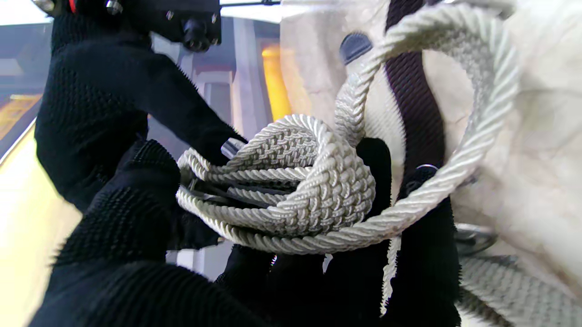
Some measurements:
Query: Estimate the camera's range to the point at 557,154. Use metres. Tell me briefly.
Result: The range from the camera to the point at 557,154 is 0.112 metres.
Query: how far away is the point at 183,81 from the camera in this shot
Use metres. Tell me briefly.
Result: The point at 183,81 lies at roughly 0.124 metres from the camera.
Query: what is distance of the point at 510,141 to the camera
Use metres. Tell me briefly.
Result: The distance from the camera to the point at 510,141 is 0.132 metres.
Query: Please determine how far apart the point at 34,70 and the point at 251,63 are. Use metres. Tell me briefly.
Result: The distance of the point at 34,70 from the point at 251,63 is about 0.636 metres.
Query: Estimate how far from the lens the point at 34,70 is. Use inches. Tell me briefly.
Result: The point at 34,70 lies at roughly 28.0 inches from the camera.
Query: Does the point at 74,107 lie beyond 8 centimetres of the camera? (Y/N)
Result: Y
